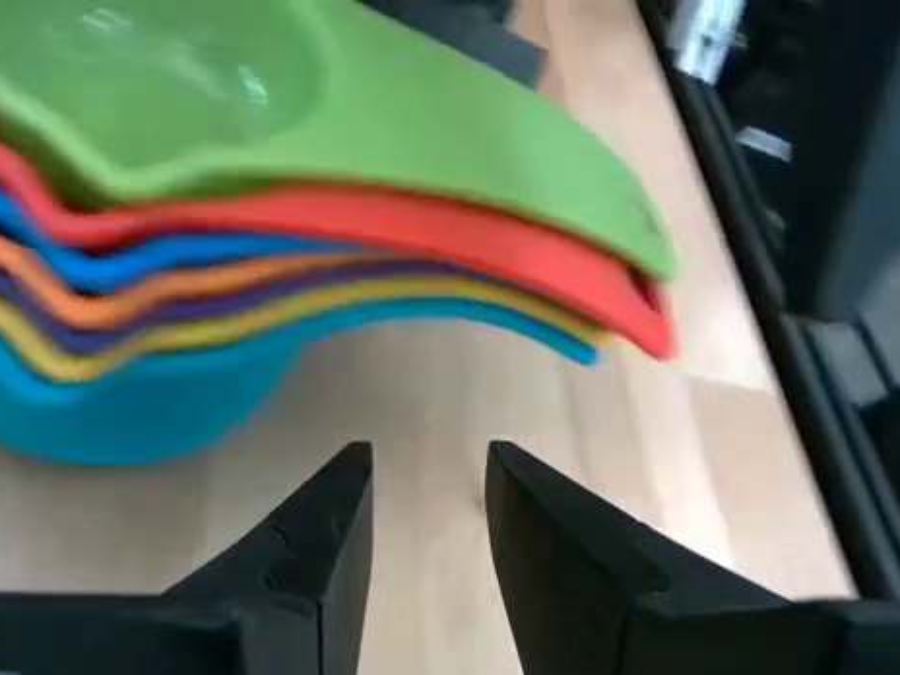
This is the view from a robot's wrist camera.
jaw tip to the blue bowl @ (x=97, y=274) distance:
61mm
